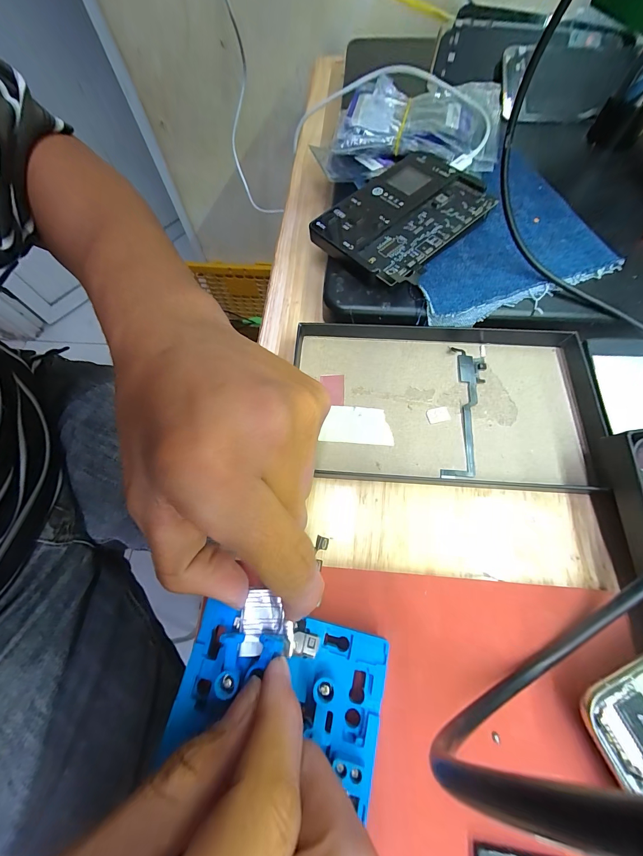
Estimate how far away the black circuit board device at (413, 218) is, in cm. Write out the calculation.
Endpoints: (346, 264), (455, 170)
Physical size ≈ 9.6 cm
Size in the image = √((455 − 346)² + (264 − 170)²) = 144 px
Focal length ≈ 310 px
Distance from the camera = focal length × physical size ÷ size in the image = 310 × 9.6 ÷ 144 = 20.7 cm
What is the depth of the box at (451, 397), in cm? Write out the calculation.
Endpoints: (295, 365), (593, 377)
Physical size ≈ 17.4 cm
Size in the image = √((593 − 295)² + (377 − 365)²) = 298 px
Distance from the camera = focal length × physical size ÷ size in the image = 310 × 17.4 ÷ 298 = 18.1 cm
